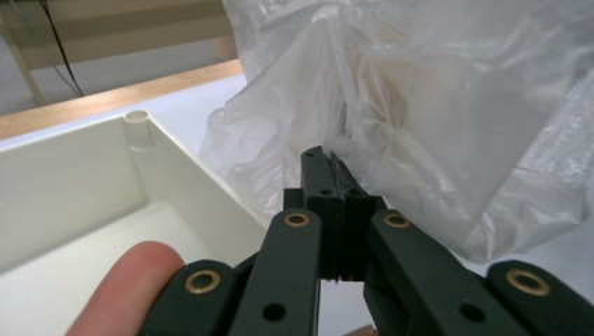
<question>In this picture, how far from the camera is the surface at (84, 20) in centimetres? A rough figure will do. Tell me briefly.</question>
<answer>Its depth is about 121 centimetres.</answer>
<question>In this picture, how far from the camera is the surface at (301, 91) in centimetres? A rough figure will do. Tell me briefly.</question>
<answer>Its depth is about 13 centimetres.</answer>
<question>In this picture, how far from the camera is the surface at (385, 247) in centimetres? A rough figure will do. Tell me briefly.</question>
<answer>Its depth is about 7 centimetres.</answer>
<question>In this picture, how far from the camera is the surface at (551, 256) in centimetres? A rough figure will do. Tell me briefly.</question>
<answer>Its depth is about 25 centimetres.</answer>
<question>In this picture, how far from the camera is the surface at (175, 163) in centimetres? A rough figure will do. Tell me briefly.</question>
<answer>Its depth is about 22 centimetres.</answer>
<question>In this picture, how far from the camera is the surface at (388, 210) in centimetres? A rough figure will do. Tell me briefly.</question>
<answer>Its depth is about 8 centimetres.</answer>
